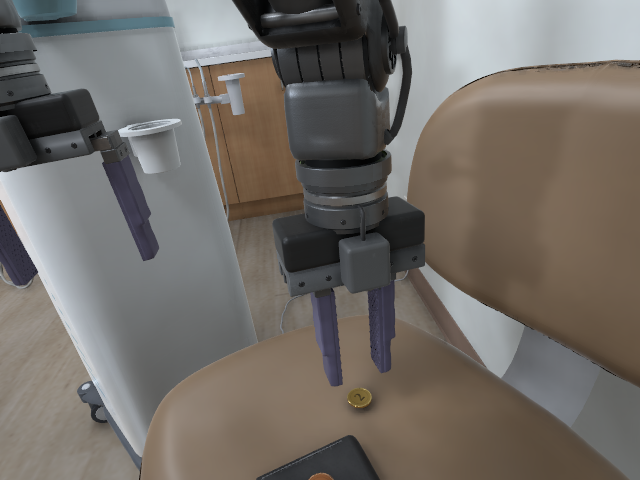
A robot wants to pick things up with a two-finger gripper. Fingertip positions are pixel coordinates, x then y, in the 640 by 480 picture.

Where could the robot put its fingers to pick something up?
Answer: [[336, 402], [382, 399]]

